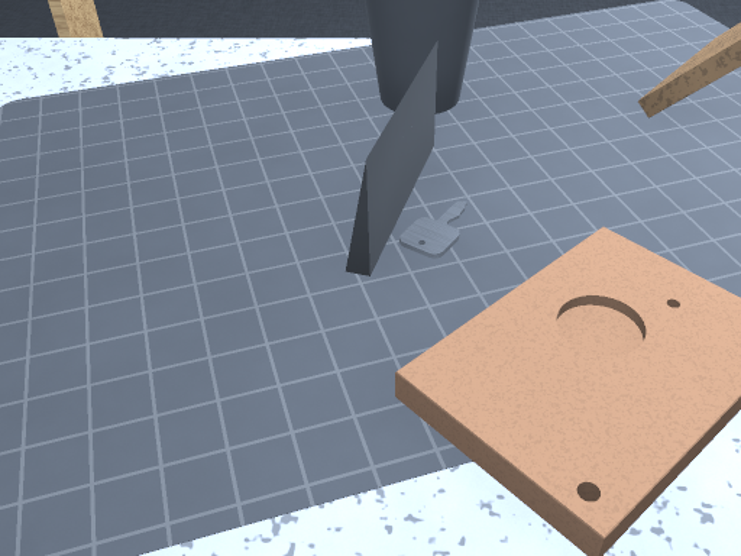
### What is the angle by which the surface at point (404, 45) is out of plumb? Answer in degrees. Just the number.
8

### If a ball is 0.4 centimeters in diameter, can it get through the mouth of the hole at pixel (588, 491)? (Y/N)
Y

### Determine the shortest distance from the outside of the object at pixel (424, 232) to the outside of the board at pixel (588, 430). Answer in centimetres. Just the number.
5.4

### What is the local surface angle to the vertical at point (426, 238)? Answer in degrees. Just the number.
88

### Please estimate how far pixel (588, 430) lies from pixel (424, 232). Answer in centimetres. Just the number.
15.7

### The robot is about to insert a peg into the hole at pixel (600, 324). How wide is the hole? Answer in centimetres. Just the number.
3.9

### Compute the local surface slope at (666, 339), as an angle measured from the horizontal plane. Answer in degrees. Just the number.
0

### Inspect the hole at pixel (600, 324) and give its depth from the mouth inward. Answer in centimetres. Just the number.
0.6

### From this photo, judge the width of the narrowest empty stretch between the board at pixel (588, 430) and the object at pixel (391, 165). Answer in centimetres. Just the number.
6.8

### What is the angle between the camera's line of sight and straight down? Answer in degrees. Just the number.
49

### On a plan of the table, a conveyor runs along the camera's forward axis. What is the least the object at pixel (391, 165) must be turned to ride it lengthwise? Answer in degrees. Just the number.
19

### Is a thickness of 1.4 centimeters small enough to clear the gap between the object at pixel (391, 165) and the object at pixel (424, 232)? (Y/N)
N

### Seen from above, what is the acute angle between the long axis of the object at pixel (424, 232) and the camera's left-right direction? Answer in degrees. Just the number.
55

